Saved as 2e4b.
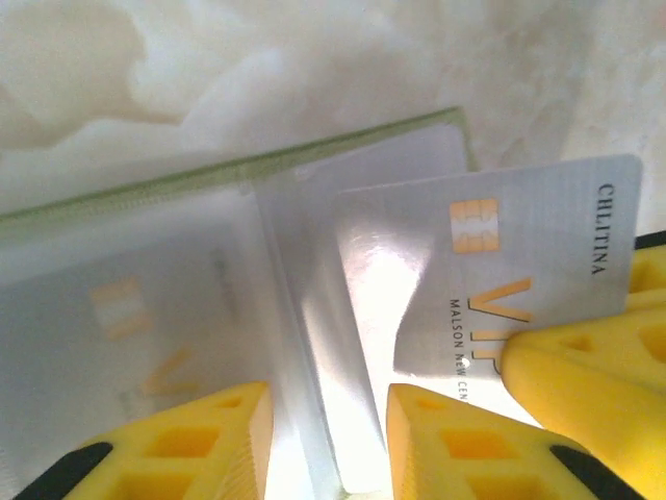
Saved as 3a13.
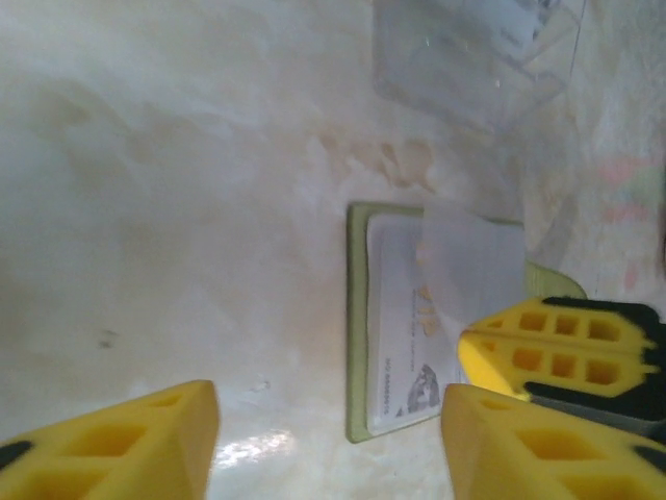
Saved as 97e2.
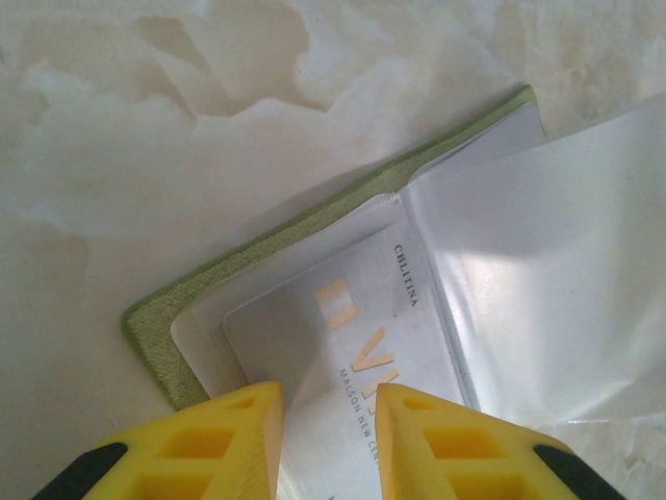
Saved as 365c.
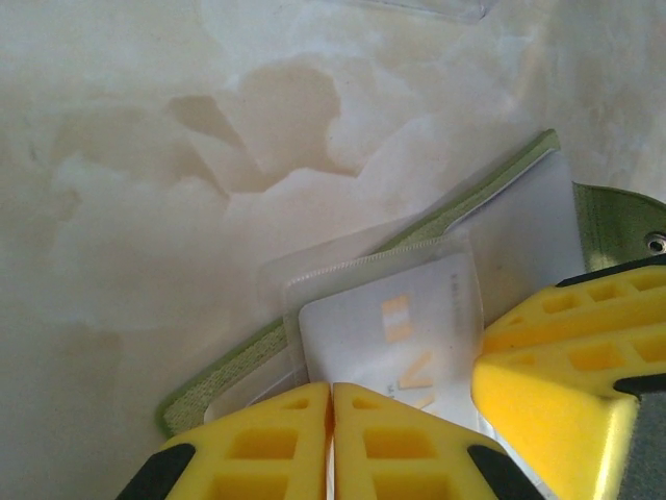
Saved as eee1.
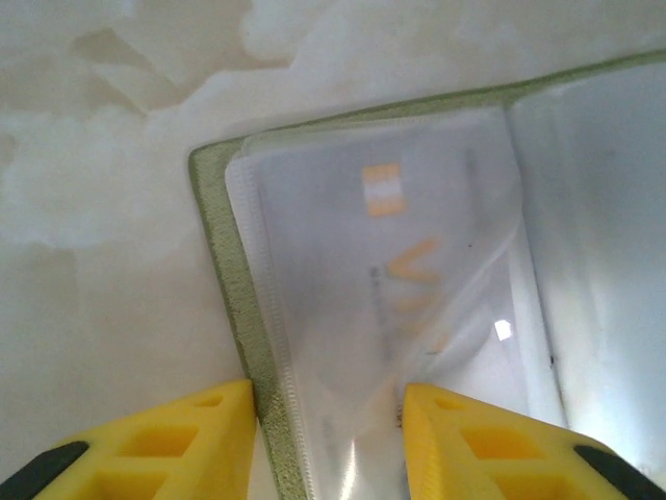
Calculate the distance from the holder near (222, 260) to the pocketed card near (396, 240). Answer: 0.041 metres
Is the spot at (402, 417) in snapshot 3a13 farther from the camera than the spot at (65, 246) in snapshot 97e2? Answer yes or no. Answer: yes
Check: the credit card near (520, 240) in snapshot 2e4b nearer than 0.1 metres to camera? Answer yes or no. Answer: yes
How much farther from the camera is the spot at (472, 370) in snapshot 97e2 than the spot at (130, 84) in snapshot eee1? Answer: 0.043 metres
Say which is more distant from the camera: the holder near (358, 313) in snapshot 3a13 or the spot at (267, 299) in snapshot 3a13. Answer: the holder near (358, 313) in snapshot 3a13
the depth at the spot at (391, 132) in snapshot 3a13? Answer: 0.199 metres
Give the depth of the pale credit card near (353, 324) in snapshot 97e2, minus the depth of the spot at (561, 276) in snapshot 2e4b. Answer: 0.024 metres
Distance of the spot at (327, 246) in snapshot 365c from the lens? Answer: 0.099 metres
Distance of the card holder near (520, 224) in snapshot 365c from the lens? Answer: 0.145 metres
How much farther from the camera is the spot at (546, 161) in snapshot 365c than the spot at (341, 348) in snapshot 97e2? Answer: 0.048 metres
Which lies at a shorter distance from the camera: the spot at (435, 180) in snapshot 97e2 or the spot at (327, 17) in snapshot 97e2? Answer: the spot at (327, 17) in snapshot 97e2
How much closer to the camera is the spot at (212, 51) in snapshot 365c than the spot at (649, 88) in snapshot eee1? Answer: 0.033 metres
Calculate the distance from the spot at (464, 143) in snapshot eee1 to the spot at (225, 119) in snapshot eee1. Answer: 0.058 metres
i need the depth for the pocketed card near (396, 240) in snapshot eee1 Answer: 0.097 metres
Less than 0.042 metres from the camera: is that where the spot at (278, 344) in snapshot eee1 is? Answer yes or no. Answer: no
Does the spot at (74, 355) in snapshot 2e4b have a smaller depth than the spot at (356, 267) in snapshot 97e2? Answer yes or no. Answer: yes
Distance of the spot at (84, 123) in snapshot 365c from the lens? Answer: 0.069 metres
